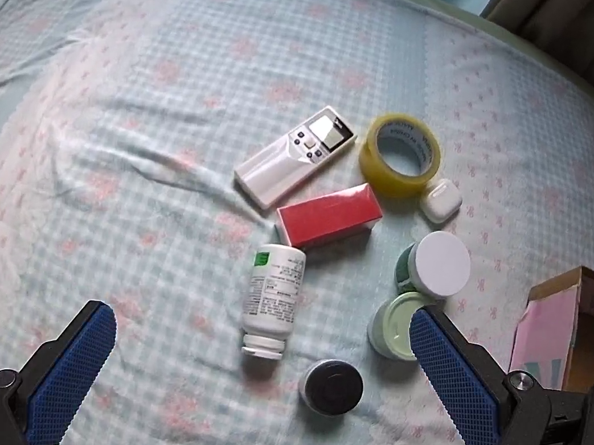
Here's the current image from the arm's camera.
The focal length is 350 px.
**Question:** With y measured upward from the image's bottom edge, which of the black jar or the bottle at <273, 299> comes first when sorting by y ascending?
**Answer:** the black jar

**Question:** If a banner gradually covered the image from the top down, which of the black jar or the bottle at <273, 299> would be hidden first?
**Answer:** the bottle

